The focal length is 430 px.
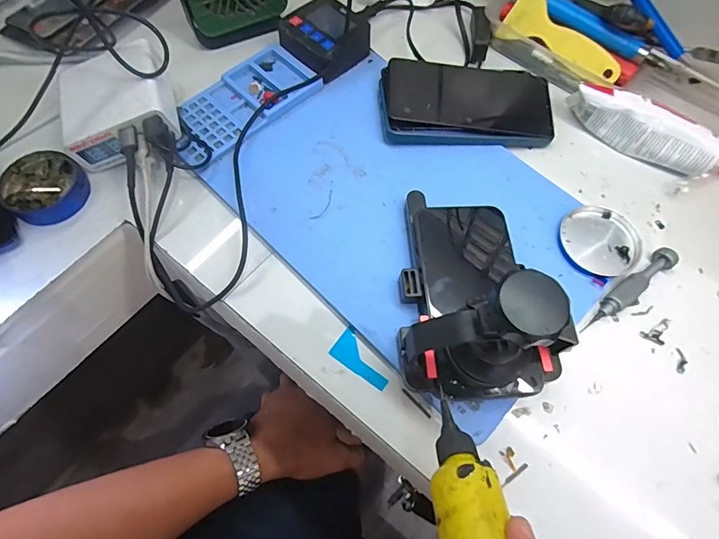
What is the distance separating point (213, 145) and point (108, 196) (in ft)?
0.32

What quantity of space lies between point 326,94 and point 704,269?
1.215 ft

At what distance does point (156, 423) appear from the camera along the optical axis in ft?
3.31

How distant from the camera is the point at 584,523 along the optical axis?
28.1cm

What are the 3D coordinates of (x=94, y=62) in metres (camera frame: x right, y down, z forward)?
(-0.233, -0.182, 0.375)

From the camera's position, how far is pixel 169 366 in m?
1.05

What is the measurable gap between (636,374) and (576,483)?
0.10 meters

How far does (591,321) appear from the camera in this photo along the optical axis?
32.9 centimetres

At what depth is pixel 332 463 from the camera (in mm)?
445

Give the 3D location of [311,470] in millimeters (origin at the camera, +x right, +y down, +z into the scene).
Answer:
(-49, 204, 434)

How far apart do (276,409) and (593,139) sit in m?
0.42

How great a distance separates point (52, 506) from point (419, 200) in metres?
0.36

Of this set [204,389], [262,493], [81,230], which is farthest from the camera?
[204,389]

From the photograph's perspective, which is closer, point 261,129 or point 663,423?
point 663,423

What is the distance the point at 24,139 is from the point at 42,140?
0.01m

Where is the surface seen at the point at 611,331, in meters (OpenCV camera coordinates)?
(0.196, 0.048, 0.332)

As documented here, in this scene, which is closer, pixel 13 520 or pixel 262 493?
pixel 13 520

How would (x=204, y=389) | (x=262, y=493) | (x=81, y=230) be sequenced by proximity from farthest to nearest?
(x=204, y=389) > (x=262, y=493) > (x=81, y=230)

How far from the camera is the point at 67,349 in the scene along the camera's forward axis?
39.1cm

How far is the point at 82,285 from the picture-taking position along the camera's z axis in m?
0.36

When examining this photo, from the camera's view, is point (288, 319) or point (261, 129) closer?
point (288, 319)

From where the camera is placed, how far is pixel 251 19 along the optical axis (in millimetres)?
436

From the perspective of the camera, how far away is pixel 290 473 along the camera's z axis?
0.42m
